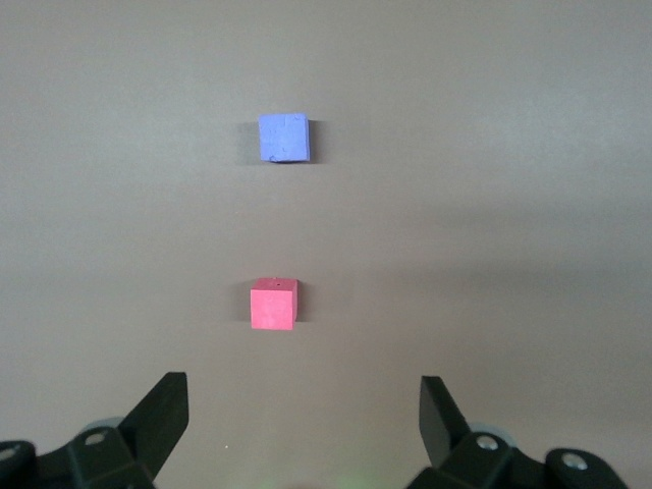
**Question:** The purple cube at 283,131 closer than 30 cm to the fingertips? Return a boolean.
**Answer:** false

**Question:** remaining end effector advance to the red-pink cube at 272,294, in centimetres? Use a full sentence.
**Answer:** The approach depth from the fingertips to the red-pink cube at 272,294 is about 39.2 cm.

**Question:** Does the end effector need a leftward or rightward shift to align with the red-pink cube at 272,294? Use a full sentence.
**Answer:** From the hand's current position, the red-pink cube at 272,294 is to the left.

